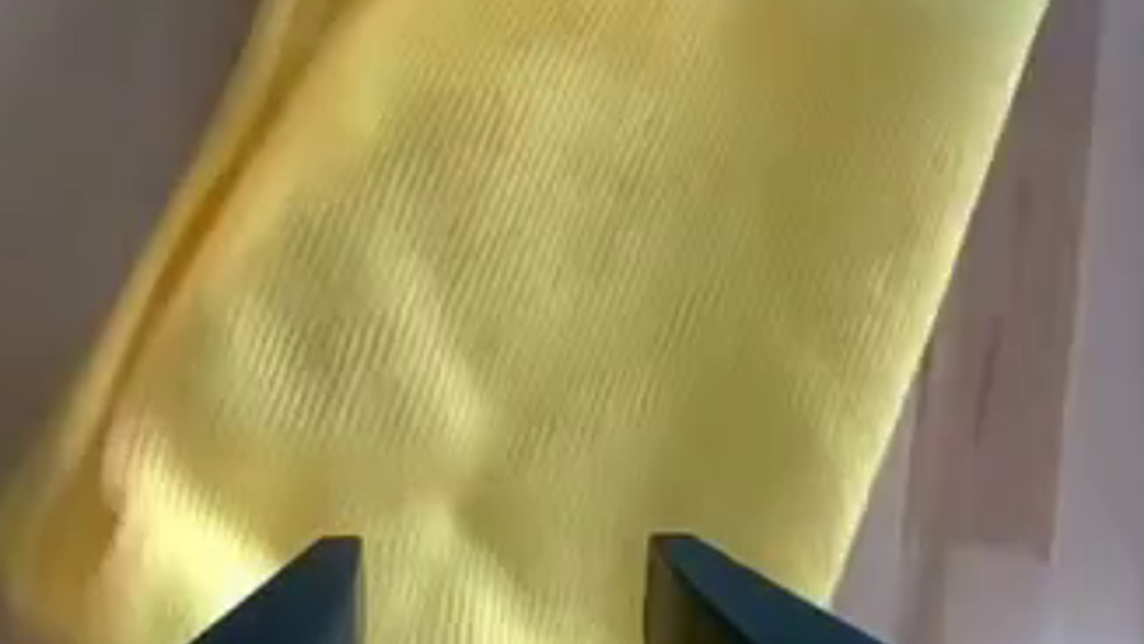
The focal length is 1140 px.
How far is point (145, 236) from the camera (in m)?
0.19
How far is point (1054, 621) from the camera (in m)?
0.26
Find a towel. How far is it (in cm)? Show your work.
Location: (568, 281)
Edges: (215, 123), (902, 411)
Apparent size = sqrt((902 - 215)**2 + (411 - 123)**2) = 745 px
True size ~ 14.1 cm
Distance from the camera = focal length * true size / apparent size = 1140 * 14.1 / 745 = 21.6 cm
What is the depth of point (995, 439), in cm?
25.3
